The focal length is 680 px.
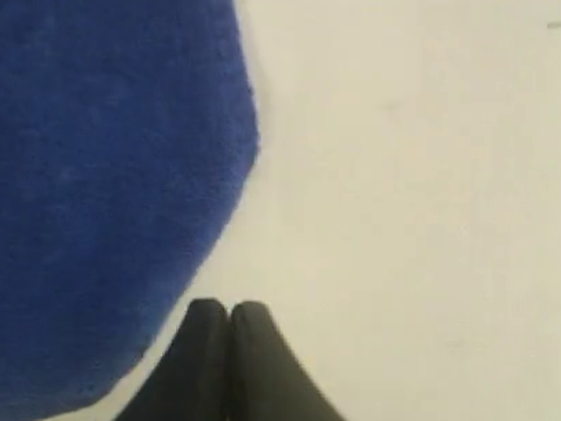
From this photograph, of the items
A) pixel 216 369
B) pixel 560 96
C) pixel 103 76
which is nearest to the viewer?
pixel 216 369

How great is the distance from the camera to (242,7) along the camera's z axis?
0.15 m

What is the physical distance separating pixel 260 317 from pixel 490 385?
0.11 metres

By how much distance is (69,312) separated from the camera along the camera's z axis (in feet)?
0.52

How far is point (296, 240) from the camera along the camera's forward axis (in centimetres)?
16.8

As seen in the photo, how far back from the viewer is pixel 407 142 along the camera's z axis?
167 mm

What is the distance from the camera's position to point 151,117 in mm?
150

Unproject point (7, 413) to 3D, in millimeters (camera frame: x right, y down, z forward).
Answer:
(-66, 49, 164)

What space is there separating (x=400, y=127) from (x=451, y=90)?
15 millimetres

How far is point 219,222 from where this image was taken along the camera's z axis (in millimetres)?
161

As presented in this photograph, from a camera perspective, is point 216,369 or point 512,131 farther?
point 512,131

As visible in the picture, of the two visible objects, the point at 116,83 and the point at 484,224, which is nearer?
the point at 116,83

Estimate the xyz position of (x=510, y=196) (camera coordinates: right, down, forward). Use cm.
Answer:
(5.8, -0.4, 17.7)

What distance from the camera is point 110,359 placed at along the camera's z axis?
0.543 ft

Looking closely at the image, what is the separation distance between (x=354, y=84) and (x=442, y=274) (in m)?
0.06

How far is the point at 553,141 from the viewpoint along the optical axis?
0.573 feet

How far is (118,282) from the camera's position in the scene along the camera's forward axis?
16.0 cm

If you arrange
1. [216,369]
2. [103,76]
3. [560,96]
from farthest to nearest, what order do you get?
[560,96]
[103,76]
[216,369]

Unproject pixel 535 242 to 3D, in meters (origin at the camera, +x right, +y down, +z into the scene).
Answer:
(0.065, 0.008, 0.183)

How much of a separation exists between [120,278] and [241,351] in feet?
0.23

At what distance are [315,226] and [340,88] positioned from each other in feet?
0.11

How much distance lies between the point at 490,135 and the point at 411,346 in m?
0.06

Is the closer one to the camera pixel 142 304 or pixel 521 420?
pixel 142 304
